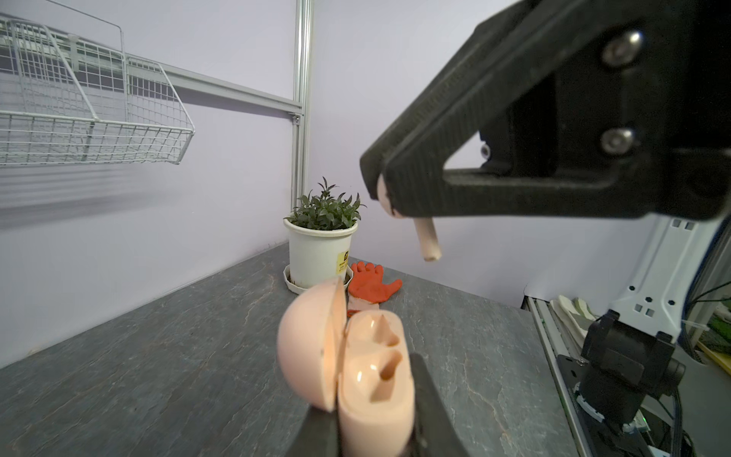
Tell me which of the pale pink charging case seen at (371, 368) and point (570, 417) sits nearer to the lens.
The pale pink charging case seen at (371, 368).
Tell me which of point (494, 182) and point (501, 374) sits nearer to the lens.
Point (494, 182).
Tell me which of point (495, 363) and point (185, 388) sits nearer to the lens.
Point (185, 388).
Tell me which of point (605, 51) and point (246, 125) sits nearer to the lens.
Point (605, 51).
